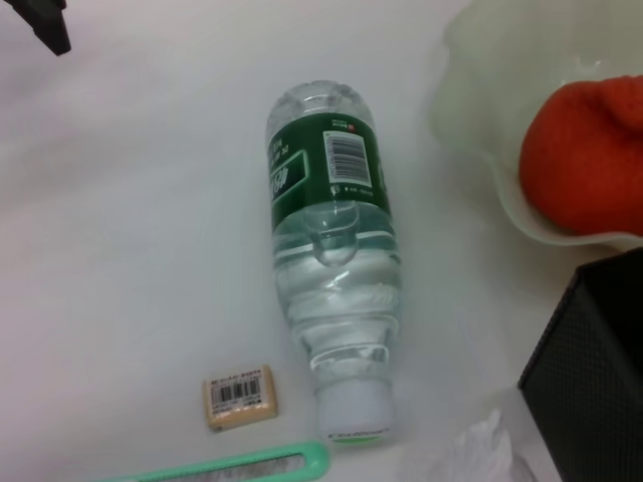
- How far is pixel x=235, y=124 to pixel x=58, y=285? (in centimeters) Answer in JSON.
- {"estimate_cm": 14.1}
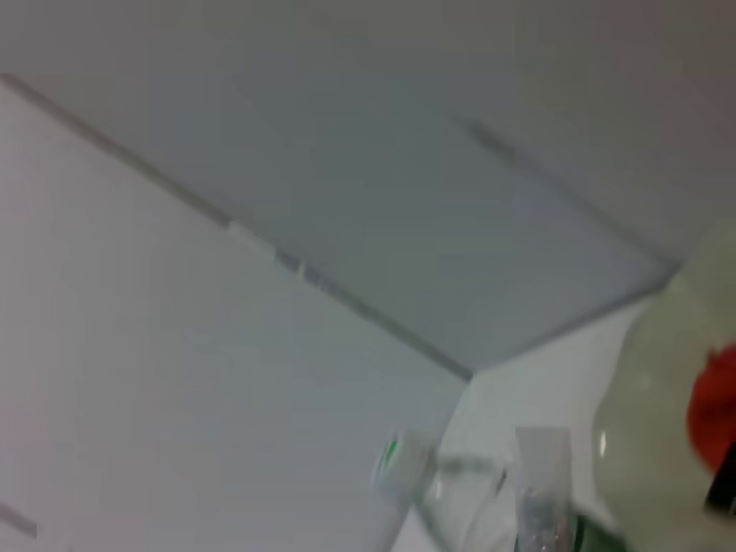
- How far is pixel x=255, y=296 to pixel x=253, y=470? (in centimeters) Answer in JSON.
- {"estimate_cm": 21.2}
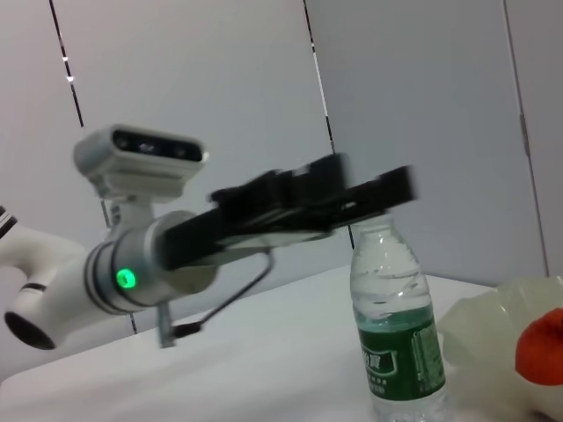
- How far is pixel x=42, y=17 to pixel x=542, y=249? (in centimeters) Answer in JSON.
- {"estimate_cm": 74.5}
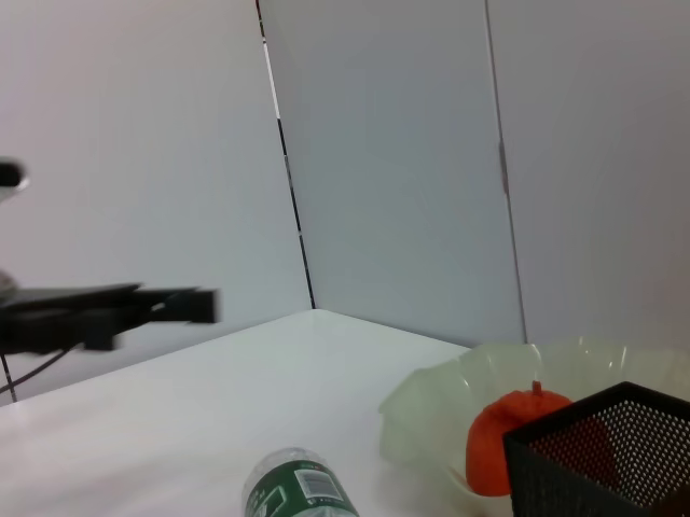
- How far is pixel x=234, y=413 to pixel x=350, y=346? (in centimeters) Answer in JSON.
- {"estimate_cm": 18.5}
